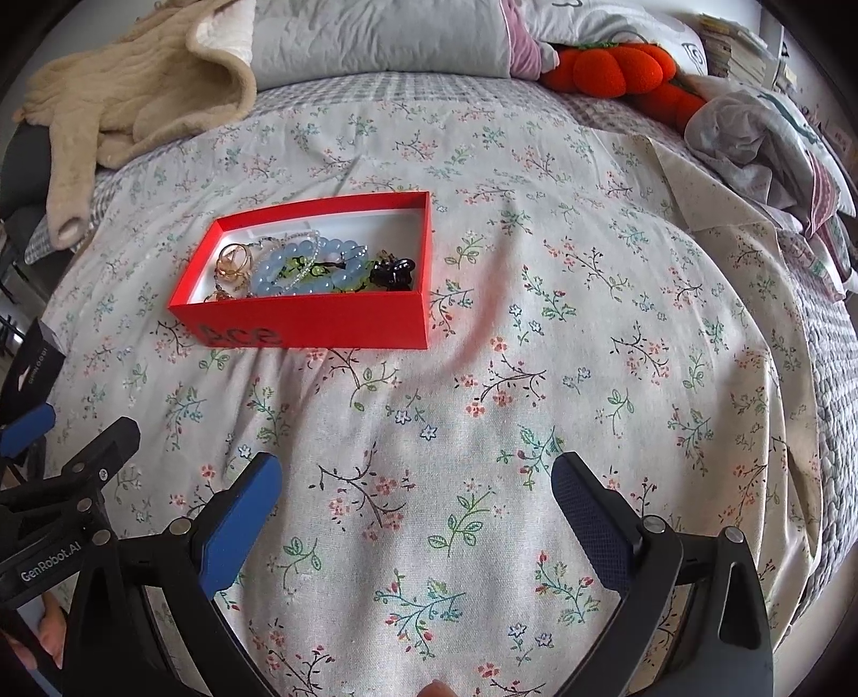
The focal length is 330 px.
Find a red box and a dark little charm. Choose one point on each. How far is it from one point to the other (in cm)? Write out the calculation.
Red box: pixel (368, 318), depth ≈ 18.2 cm
Dark little charm: pixel (391, 274), depth ≈ 17.5 cm
Gap in the image plane ≈ 2.7 cm
Depth gap = 18.2 − 17.5 = 0.7 cm
Straight-line distance = √(gap in the image plane² + depth gap²) = √(2.7² + 0.7²) = 2.8 cm
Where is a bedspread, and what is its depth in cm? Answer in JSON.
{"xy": [415, 553], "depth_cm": 14.7}
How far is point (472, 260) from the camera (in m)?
0.249
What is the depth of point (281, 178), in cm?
36.0
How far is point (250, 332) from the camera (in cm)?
20.3
